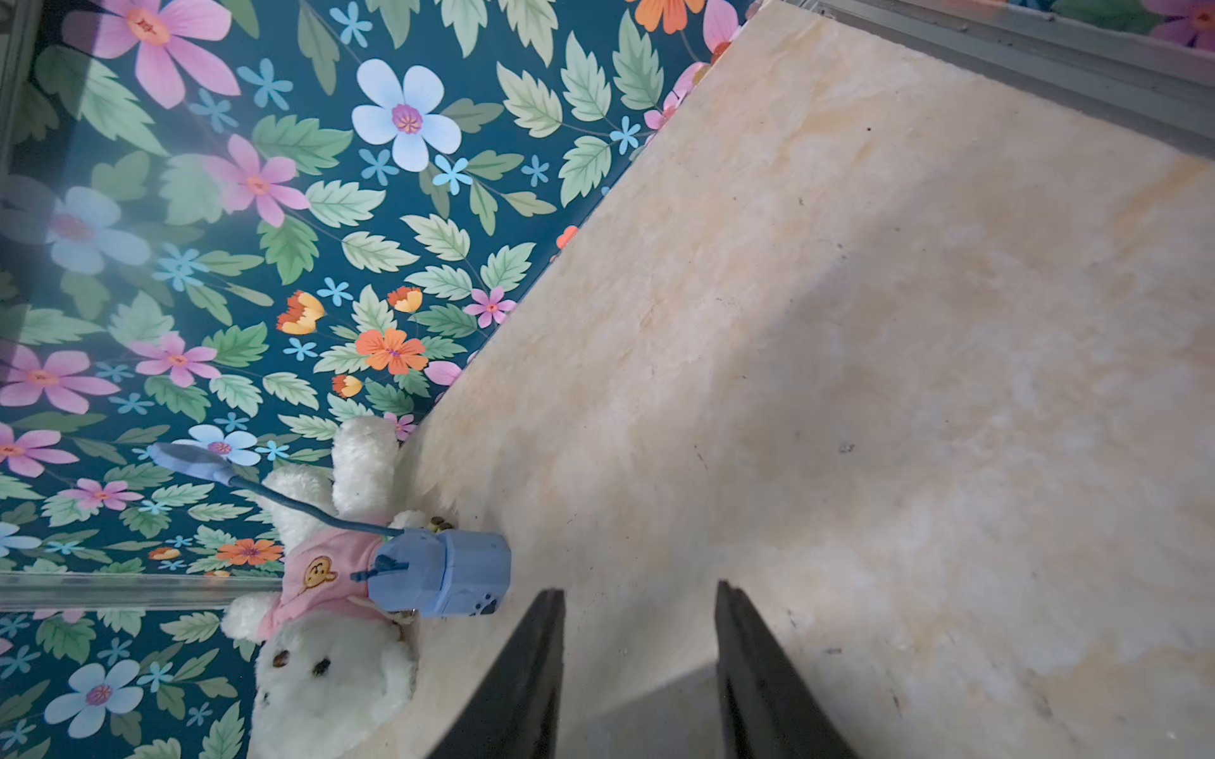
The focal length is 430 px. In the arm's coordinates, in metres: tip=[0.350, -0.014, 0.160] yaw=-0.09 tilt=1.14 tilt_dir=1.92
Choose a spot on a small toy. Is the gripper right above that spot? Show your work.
Small toy: at (447, 582)
Going straight down, the gripper lands at: (857, 619)
Gap right in the picture ≈ -0.272 m
Gap up in the picture ≈ 0.021 m
Picture right, in the arm's axes = (cos(yaw), sin(yaw)) = (cos(-0.09), sin(-0.09)) = (0.996, -0.090)
Picture up, in the arm's axes = (-sin(yaw), cos(yaw)) = (0.090, 0.996)
Move = gap right · picture right + gap up · picture up = -0.272 · (0.996, -0.090) + 0.021 · (0.090, 0.996) = (-0.269, 0.045) m
Goal = tip + move = (0.350, -0.014) + (-0.269, 0.045) = (0.081, 0.031) m
Distance to move = √((-0.269)² + 0.045²) = 0.273 m
Lined up (within 0.02 m)? 0.273 ≥ 0.02, so no
